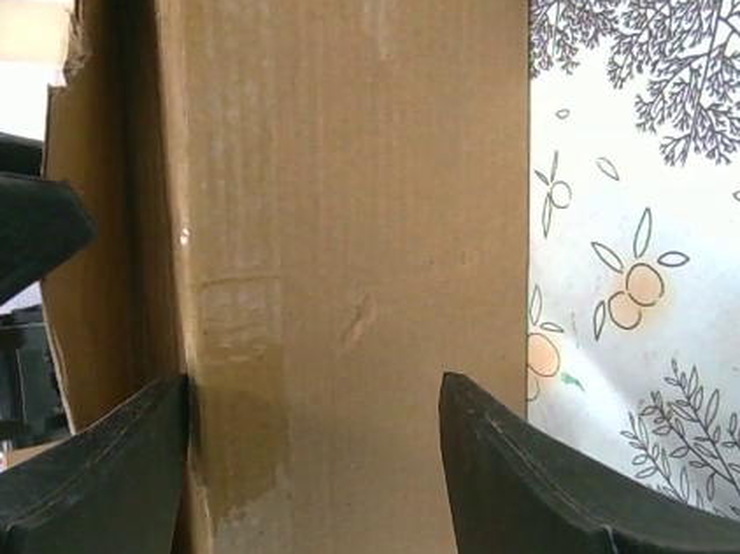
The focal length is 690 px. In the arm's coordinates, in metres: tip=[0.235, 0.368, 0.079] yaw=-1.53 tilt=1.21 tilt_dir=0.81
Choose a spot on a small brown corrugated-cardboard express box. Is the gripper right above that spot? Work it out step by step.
Small brown corrugated-cardboard express box: pixel (290, 116)
Spot straight below the gripper: (316, 389)
Offset right in the picture ≈ -0.003 m
Offset up in the picture ≈ 0.058 m
Picture right, in the arm's axes = (cos(yaw), sin(yaw)) = (cos(-1.53), sin(-1.53)) = (0.041, -0.999)
Picture up, in the arm's axes = (-sin(yaw), cos(yaw)) = (0.999, 0.041)
Move = offset right · picture right + offset up · picture up = -0.003 · (0.041, -0.999) + 0.058 · (0.999, 0.041) = (0.058, 0.005) m
Goal = tip + move = (0.235, 0.368) + (0.058, 0.005) = (0.293, 0.373) m
Distance to move = √(0.058² + 0.005²) = 0.058 m
Lined up (within 0.02 m)? 0.058 ≥ 0.02, so no
